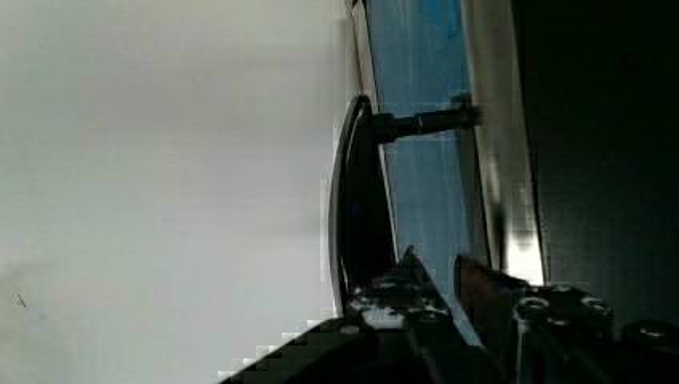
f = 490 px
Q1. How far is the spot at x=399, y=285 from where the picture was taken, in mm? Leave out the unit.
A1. 140

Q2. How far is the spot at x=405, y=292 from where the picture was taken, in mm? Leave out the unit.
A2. 134

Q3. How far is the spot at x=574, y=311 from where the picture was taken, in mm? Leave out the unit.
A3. 118

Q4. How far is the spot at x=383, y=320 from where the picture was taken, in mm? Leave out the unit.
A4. 110

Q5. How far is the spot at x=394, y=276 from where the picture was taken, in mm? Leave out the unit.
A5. 151

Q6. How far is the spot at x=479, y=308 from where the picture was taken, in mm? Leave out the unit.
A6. 157

